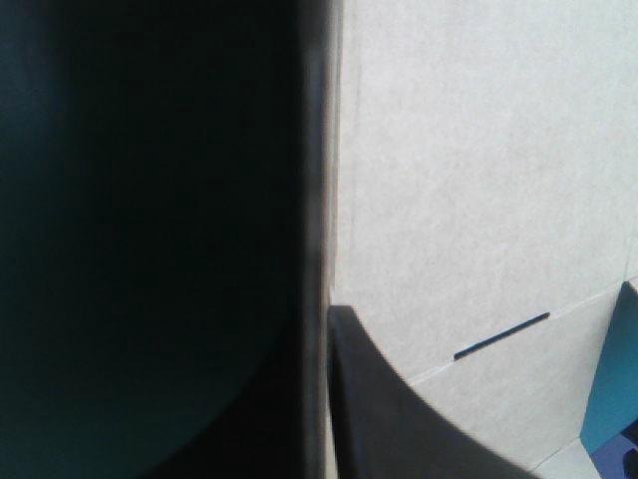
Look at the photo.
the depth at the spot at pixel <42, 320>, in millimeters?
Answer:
109 mm
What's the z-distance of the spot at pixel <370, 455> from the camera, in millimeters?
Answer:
62 mm
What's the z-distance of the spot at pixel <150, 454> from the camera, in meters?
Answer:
0.136 m
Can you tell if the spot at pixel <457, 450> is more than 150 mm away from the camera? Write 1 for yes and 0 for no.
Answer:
0
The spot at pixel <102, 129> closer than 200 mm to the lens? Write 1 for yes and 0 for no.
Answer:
1
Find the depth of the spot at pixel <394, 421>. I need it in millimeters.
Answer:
71 mm
